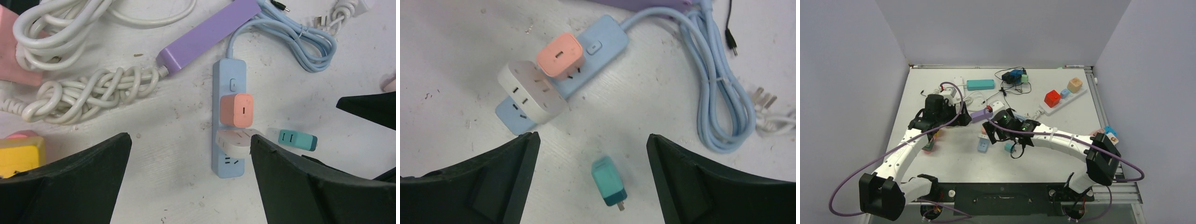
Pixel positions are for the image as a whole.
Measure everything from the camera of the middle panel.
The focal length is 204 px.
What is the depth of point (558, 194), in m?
0.268
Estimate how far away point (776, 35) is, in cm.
25.9
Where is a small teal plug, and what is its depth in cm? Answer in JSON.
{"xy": [608, 180], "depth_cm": 22.5}
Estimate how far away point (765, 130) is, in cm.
25.3
